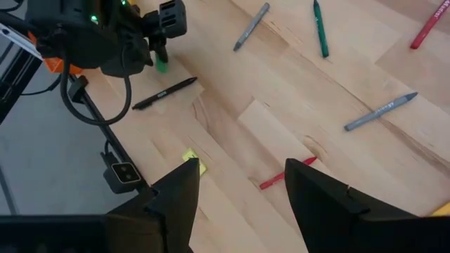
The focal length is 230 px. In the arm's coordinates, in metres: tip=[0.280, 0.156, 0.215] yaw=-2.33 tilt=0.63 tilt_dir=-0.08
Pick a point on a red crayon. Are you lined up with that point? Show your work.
Red crayon: at (434, 17)
Where the gripper would land if lowered straight down: (299, 159)
Error right in the picture: about 0.162 m
Error up in the picture: about 0.170 m
Picture right, in the arm's axes = (cos(yaw), sin(yaw)) = (cos(-2.33), sin(-2.33)) = (-0.688, -0.725)
Picture up, in the arm's axes = (-sin(yaw), cos(yaw)) = (0.725, -0.688)
Move = error right * picture right + error up * picture up = 0.162 * (-0.688, -0.725) + 0.170 * (0.725, -0.688) = (0.012, -0.234) m
New position = tip + move = (0.280, 0.156) + (0.012, -0.234) = (0.292, -0.078) m
Distance to move = sqrt(0.012^2 + (-0.234)^2) = 0.234 m
Lined up (within 0.02 m)? 0.234 >= 0.02, so no
